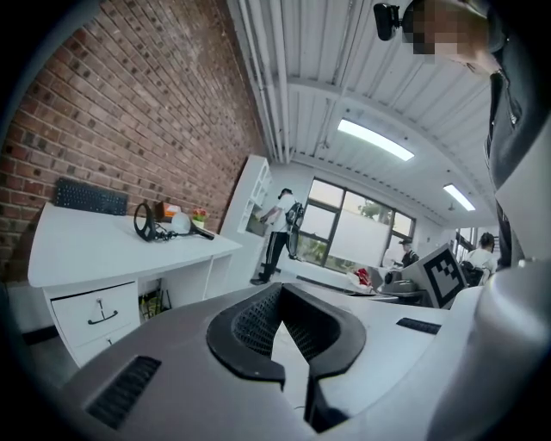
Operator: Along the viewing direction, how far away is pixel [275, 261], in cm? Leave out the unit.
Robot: 203.2
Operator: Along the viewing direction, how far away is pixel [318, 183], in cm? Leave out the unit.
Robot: 319.4
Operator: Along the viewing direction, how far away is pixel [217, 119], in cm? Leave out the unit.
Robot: 102.0
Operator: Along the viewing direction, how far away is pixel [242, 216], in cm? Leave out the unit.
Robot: 177.7
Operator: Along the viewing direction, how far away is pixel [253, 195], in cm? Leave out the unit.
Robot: 190.6
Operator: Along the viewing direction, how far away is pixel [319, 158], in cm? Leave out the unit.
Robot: 292.5
